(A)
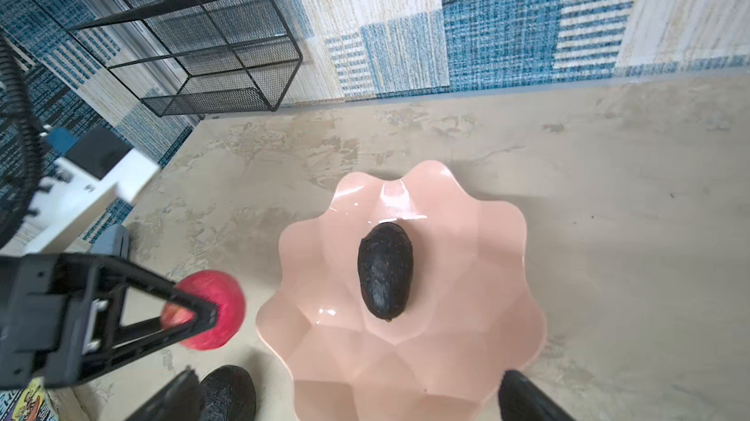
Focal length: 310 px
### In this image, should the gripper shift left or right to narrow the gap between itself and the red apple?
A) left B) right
A

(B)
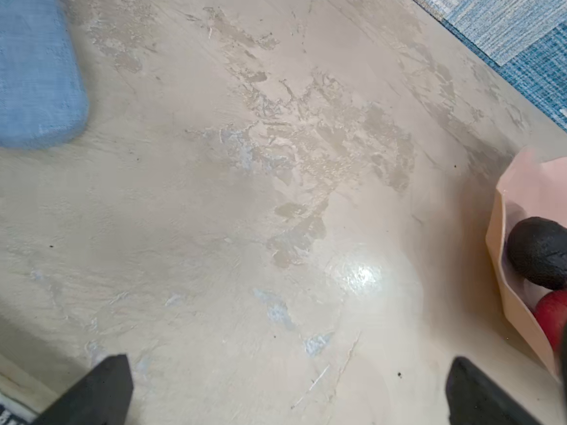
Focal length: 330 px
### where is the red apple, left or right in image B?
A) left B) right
B

